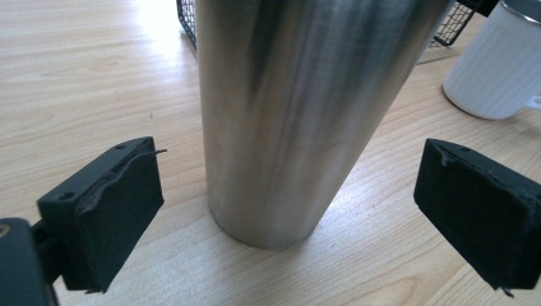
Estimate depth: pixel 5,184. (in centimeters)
That's 18.9 centimeters.
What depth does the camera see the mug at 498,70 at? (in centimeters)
Depth: 27.2 centimeters.
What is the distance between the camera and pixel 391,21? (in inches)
About 3.0 inches.
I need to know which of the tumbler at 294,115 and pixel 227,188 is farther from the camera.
Looks like pixel 227,188.
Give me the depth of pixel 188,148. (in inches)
That's 9.0 inches.
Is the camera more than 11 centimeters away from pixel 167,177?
Yes
